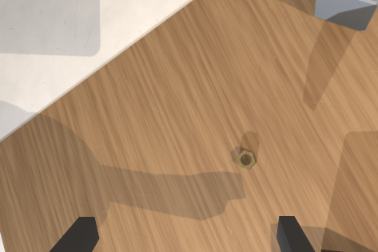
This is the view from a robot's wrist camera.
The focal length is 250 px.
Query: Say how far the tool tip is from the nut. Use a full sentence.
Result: The nut lies roughly 50 millimetres from the fingertips.
